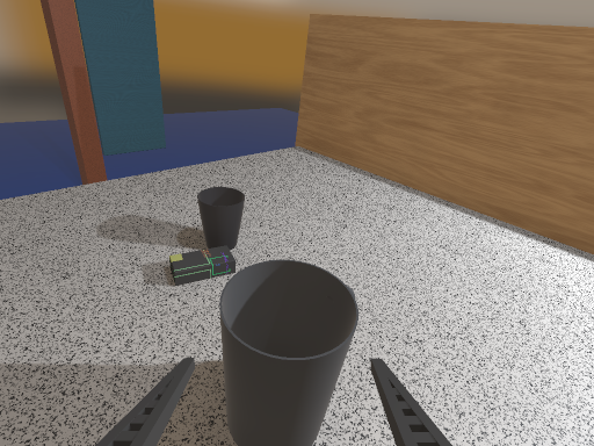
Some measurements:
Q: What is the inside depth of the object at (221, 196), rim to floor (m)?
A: 0.065
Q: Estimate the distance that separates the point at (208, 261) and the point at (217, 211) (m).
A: 0.058
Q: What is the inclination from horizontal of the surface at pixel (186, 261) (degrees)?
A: 0
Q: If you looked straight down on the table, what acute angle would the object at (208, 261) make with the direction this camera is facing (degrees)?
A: 58
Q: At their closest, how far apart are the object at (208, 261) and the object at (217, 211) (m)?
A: 0.011
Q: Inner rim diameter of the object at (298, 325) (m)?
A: 0.078
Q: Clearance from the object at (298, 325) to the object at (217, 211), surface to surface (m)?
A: 0.164
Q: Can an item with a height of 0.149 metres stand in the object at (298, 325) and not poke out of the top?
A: no
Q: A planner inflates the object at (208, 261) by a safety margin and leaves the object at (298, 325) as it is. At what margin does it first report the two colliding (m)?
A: 0.127
